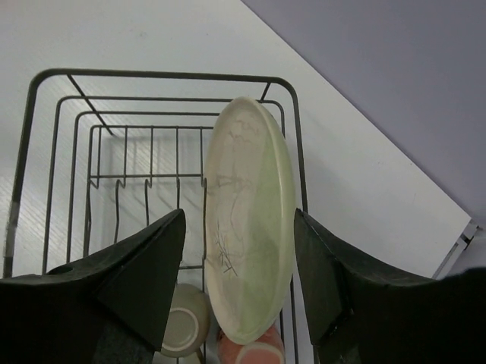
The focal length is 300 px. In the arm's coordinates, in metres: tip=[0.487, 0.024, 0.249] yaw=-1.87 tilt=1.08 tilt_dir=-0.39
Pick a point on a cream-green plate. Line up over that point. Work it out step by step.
Cream-green plate: at (250, 204)
Spot straight below the gripper: (216, 230)
Error right in the picture ≈ 0.020 m
Error up in the picture ≈ 0.017 m
Picture right, in the arm's axes = (cos(yaw), sin(yaw)) = (cos(-1.87), sin(-1.87)) = (-0.295, -0.956)
Picture up, in the arm's axes = (-sin(yaw), cos(yaw)) = (0.956, -0.295)
Move = error right · picture right + error up · picture up = 0.020 · (-0.295, -0.956) + 0.017 · (0.956, -0.295) = (0.010, -0.024) m
Target = tip + move = (0.487, 0.024) + (0.010, -0.024) = (0.497, 0.000) m
Distance to move = √(0.010² + (-0.024)²) = 0.026 m
Lined up already (within 0.02 m)? 0.026 ≥ 0.02, so no
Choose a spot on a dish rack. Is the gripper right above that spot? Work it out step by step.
Dish rack: at (117, 162)
Spot straight below the gripper: (216, 230)
Error right in the picture ≈ -0.127 m
Error up in the picture ≈ 0.082 m
Picture right, in the arm's axes = (cos(yaw), sin(yaw)) = (cos(-1.87), sin(-1.87)) = (-0.295, -0.956)
Picture up, in the arm's axes = (-sin(yaw), cos(yaw)) = (0.956, -0.295)
Move = error right · picture right + error up · picture up = -0.127 · (-0.295, -0.956) + 0.082 · (0.956, -0.295) = (0.116, 0.097) m
Target = tip + move = (0.487, 0.024) + (0.116, 0.097) = (0.603, 0.121) m
Distance to move = √(0.116² + 0.097²) = 0.151 m
Lined up (within 0.02 m)? 0.151 ≥ 0.02, so no
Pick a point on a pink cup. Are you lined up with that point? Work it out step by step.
Pink cup: at (266, 350)
Spot straight below the gripper: (216, 230)
Error right in the picture ≈ 0.039 m
Error up in the picture ≈ -0.106 m
Picture right, in the arm's axes = (cos(yaw), sin(yaw)) = (cos(-1.87), sin(-1.87)) = (-0.295, -0.956)
Picture up, in the arm's axes = (-sin(yaw), cos(yaw)) = (0.956, -0.295)
Move = error right · picture right + error up · picture up = 0.039 · (-0.295, -0.956) + (-0.106) · (0.956, -0.295) = (-0.113, -0.006) m
Target = tip + move = (0.487, 0.024) + (-0.113, -0.006) = (0.374, 0.018) m
Distance to move = √((-0.113)² + (-0.006)²) = 0.113 m
Lined up (within 0.02 m)? 0.113 ≥ 0.02, so no
